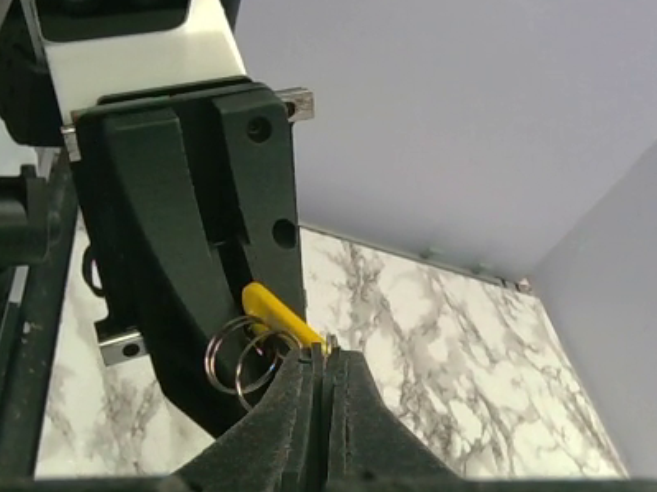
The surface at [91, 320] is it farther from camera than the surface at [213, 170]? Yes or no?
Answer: Yes
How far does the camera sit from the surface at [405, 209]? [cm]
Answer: Around 94.4 cm.
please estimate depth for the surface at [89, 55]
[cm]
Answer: Close to 18.9 cm.
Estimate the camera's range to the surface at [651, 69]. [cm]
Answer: That's 83.8 cm.
